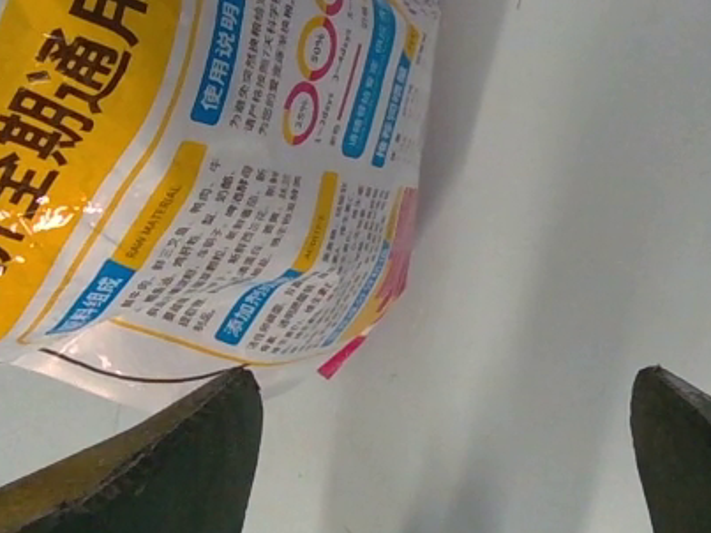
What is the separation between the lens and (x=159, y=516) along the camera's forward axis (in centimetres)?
10.1

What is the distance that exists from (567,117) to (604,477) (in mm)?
192

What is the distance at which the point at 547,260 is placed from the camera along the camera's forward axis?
392 millimetres

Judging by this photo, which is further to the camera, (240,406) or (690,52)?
(690,52)

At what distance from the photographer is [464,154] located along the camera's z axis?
0.40m

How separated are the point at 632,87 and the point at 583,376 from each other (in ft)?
0.50

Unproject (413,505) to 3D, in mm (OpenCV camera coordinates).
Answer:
(33, 132, 416)

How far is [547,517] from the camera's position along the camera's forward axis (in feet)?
1.31

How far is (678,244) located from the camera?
37.6cm

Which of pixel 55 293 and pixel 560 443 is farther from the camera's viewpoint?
pixel 560 443

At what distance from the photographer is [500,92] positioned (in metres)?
0.39

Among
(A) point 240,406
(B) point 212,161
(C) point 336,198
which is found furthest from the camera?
(C) point 336,198

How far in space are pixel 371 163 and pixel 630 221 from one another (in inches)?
7.19

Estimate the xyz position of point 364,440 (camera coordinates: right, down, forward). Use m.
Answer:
(0.006, 0.096, 0.420)

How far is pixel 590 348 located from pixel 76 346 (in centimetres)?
26.0

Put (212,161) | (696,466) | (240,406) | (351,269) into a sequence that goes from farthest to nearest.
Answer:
(351,269), (212,161), (240,406), (696,466)

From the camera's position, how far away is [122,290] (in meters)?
0.21

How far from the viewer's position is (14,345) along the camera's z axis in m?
0.21

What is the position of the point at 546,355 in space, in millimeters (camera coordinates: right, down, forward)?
(102, 47, 395)

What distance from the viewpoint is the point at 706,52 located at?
0.37 meters

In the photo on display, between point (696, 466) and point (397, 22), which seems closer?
point (696, 466)

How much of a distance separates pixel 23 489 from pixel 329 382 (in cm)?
33.2

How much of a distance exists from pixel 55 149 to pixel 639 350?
0.31 metres
